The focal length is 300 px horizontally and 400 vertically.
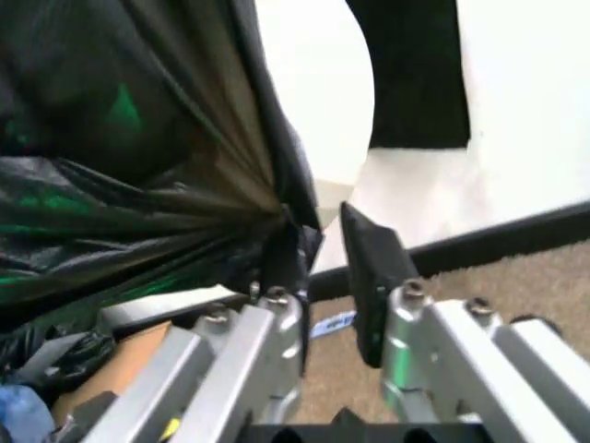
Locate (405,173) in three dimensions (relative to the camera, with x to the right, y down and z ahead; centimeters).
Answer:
(17.3, -5.8, 45.3)

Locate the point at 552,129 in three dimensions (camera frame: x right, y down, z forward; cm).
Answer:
(33.6, -9.2, 37.9)

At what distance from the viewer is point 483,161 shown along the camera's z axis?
41.7 centimetres

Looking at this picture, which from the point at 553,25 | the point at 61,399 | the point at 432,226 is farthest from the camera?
the point at 61,399

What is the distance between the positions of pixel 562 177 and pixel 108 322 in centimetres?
95.2

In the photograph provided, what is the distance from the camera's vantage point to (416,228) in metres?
0.489

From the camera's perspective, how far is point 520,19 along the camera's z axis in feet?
1.102

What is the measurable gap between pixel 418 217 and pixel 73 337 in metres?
0.769

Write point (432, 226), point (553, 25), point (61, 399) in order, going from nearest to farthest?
point (553, 25), point (432, 226), point (61, 399)

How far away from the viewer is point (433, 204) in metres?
0.464

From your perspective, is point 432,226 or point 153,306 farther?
point 153,306

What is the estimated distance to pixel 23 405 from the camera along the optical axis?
55.8 cm

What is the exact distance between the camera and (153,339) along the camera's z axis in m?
0.699

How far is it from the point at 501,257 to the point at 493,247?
2.0 cm

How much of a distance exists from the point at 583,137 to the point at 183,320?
0.784 meters

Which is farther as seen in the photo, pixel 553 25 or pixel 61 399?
pixel 61 399

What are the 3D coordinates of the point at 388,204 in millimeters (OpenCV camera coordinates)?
(156, -25, 481)

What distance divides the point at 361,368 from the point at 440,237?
205mm

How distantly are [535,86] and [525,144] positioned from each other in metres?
0.058

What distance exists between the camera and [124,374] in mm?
657

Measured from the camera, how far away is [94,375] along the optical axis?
0.703m

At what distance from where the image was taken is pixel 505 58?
0.355 metres

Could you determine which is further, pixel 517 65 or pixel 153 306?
pixel 153 306
